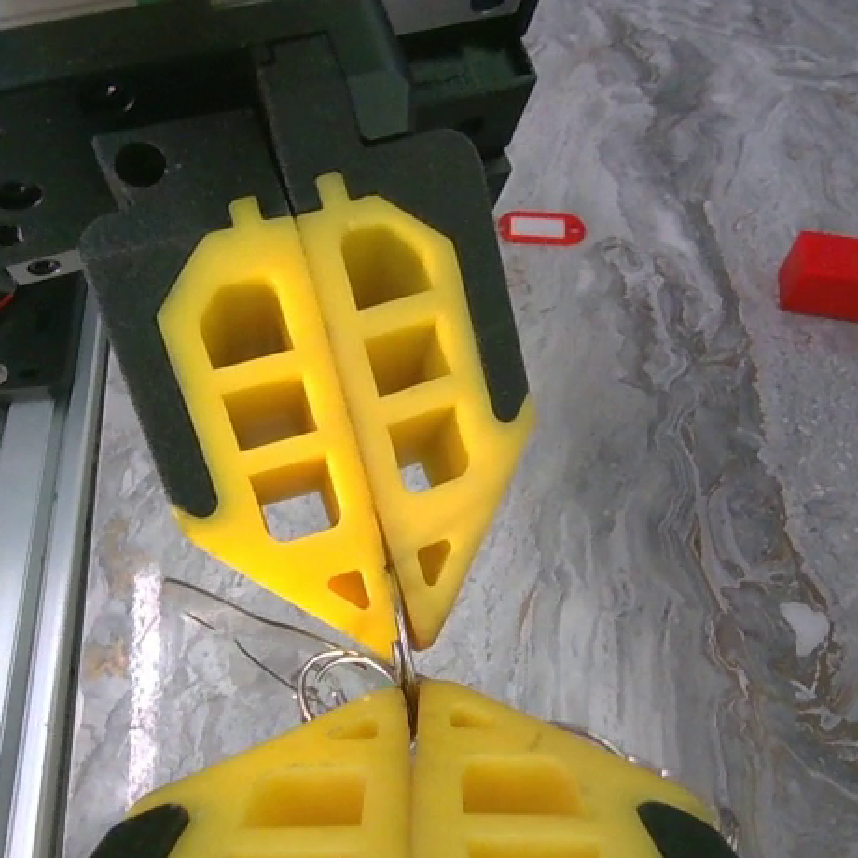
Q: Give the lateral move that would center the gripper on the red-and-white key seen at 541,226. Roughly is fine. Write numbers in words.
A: right by eight centimetres
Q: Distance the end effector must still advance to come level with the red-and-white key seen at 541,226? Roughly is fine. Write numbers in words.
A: thirty-six centimetres
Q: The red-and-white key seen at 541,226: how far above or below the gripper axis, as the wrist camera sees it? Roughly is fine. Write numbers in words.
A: up by one centimetre
